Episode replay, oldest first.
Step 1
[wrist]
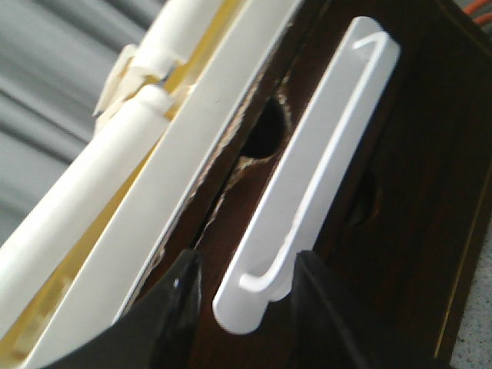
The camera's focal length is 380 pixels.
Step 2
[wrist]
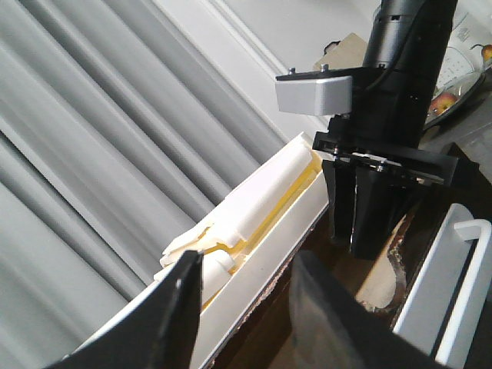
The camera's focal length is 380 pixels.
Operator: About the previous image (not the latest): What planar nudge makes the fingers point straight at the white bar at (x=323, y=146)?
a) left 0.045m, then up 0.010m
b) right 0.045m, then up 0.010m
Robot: b
